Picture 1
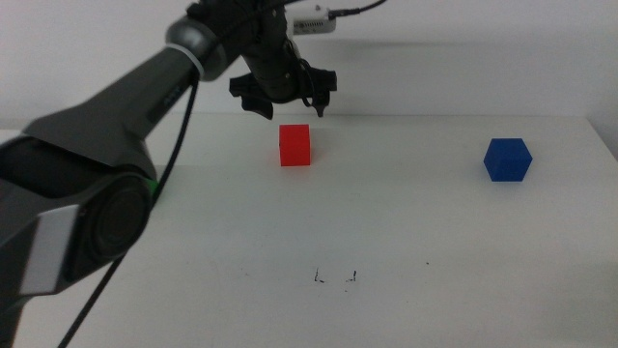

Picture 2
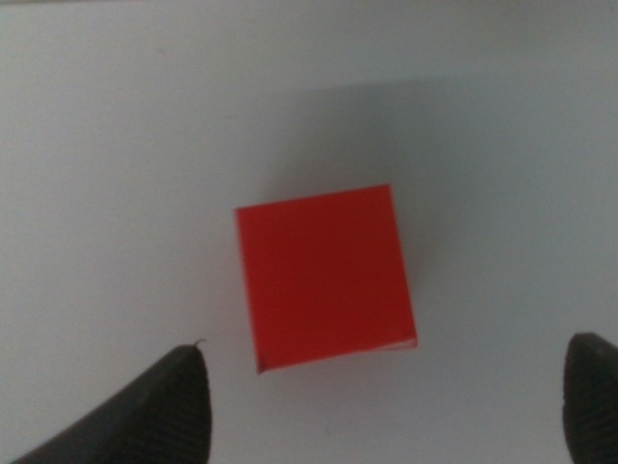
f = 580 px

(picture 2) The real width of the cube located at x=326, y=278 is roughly 0.049 m.
